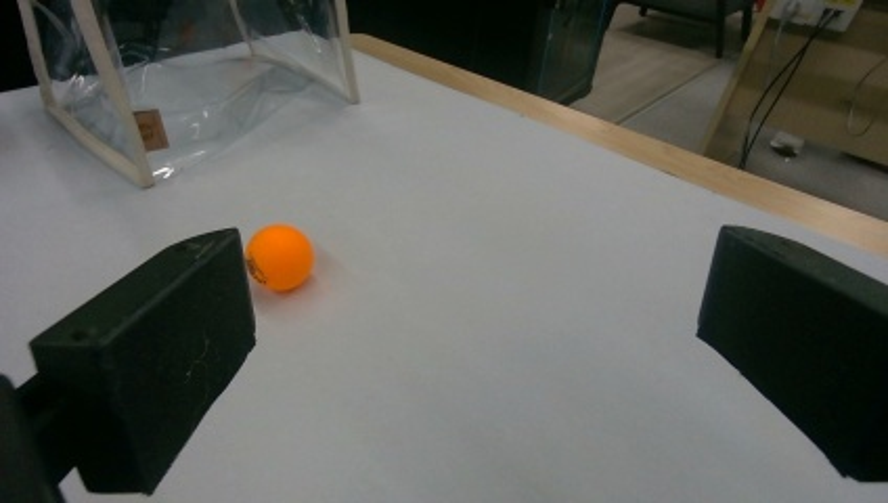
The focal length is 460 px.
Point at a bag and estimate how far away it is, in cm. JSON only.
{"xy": [189, 84], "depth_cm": 46.5}
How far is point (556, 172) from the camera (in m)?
0.403
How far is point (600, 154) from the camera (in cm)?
43.1
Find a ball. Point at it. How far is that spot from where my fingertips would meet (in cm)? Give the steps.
Where the fingertips would meet: pixel (479, 277), depth: about 11.2 cm
Ball: pixel (279, 256), depth: about 26.3 cm
Forward = object depth - fingertip depth = 26.3 - 11.2 = 15.1 cm
Right of the fingertips: about -10.3 cm
Down from the fingertips: about -0.3 cm
Straight-line distance = sqrt(forward^2 + right^2 + down^2) = sqrt(15.1^2 + (-10.3)^2 + (-0.3)^2) = 18.3 cm
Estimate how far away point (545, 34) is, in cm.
156.6
